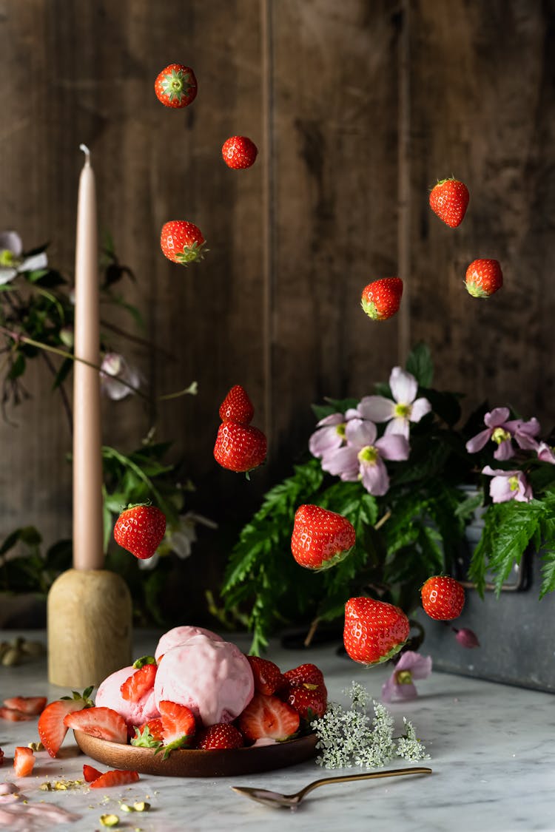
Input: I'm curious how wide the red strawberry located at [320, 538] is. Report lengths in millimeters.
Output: 38 mm
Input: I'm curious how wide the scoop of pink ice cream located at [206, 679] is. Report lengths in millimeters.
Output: 61 mm
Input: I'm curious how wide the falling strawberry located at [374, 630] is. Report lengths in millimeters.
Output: 42 mm
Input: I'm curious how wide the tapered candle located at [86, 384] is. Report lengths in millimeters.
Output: 18 mm
